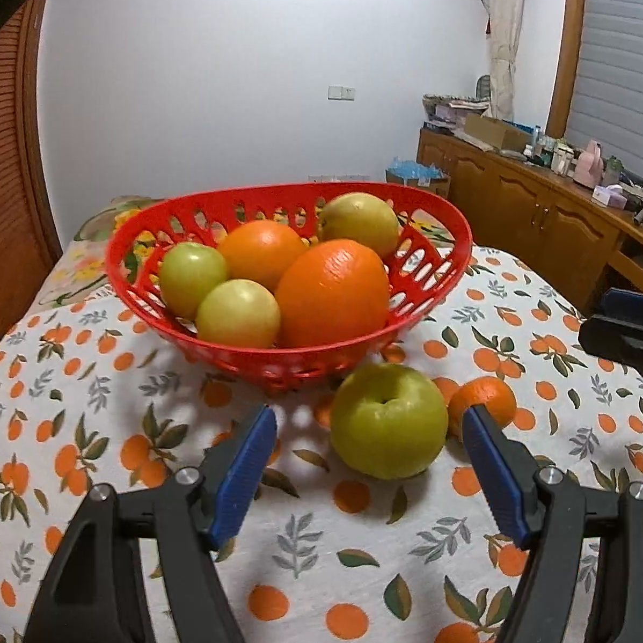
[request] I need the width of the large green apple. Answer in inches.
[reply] Around 2.4 inches.
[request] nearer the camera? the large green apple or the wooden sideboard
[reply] The large green apple.
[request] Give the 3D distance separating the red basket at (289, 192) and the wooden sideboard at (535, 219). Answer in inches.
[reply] Around 53.7 inches.
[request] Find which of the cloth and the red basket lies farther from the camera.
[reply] The red basket.
